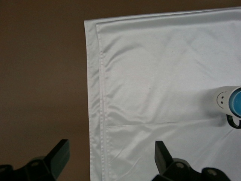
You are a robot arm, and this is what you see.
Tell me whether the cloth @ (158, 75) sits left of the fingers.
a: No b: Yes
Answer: a
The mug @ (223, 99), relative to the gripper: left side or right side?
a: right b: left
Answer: a
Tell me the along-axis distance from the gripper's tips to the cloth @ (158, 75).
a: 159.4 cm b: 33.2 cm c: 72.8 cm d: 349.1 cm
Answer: b
